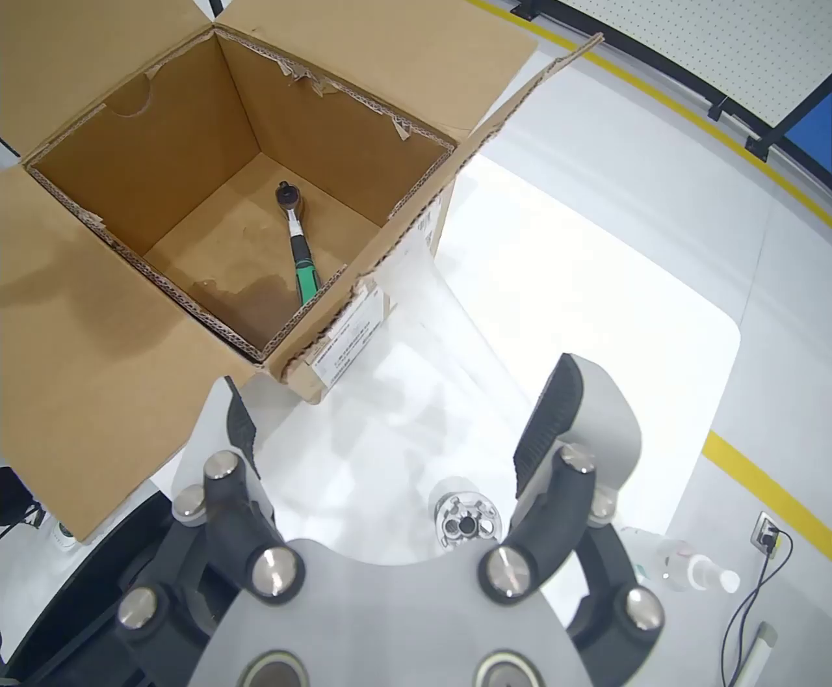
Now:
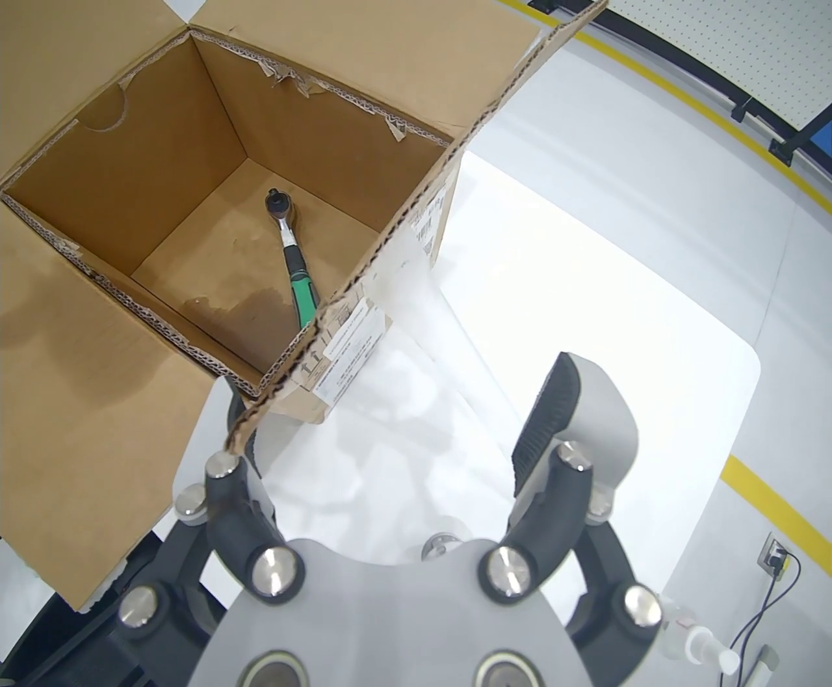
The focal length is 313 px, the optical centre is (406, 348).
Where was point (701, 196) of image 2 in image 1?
[681, 192]
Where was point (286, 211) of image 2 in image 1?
[295, 203]
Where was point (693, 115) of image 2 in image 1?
[672, 115]
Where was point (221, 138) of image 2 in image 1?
[232, 131]
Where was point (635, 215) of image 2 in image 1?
[619, 211]
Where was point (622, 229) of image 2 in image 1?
[607, 225]
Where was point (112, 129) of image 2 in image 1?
[134, 118]
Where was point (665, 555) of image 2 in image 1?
[661, 506]
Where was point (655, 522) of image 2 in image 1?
[650, 476]
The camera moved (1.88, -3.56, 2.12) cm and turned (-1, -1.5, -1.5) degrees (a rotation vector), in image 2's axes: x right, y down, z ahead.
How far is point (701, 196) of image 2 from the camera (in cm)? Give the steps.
Same point in image 1: (681, 192)
Lens distortion: too large to triangulate
Depth by eye ≈ 122.0 cm
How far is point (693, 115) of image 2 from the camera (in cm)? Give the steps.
Same point in image 1: (672, 115)
Lens distortion: too large to triangulate
Depth by eye ≈ 135.5 cm
